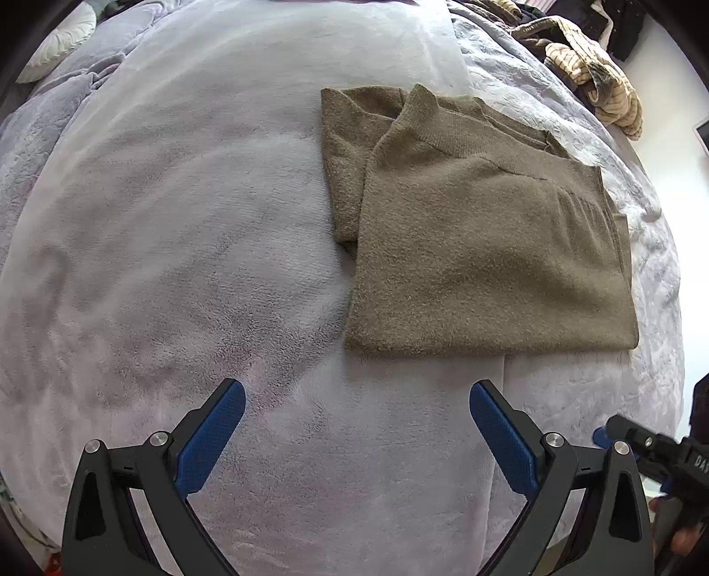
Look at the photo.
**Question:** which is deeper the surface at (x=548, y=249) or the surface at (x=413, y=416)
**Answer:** surface at (x=548, y=249)

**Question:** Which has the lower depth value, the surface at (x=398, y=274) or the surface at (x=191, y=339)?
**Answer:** surface at (x=191, y=339)

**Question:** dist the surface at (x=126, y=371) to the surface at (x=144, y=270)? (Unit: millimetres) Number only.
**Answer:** 76

